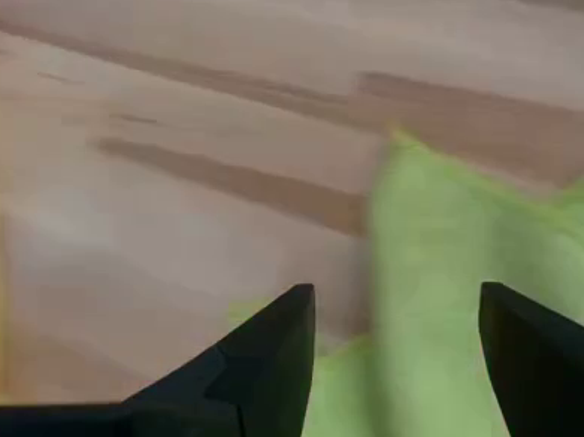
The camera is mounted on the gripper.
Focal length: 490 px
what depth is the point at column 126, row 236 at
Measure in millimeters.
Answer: 235
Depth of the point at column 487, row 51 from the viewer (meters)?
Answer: 0.192
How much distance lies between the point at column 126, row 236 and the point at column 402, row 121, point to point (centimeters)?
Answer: 13.6
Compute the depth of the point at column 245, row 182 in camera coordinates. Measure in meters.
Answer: 0.219
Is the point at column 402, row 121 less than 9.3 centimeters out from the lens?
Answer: no
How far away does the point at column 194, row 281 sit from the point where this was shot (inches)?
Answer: 8.7
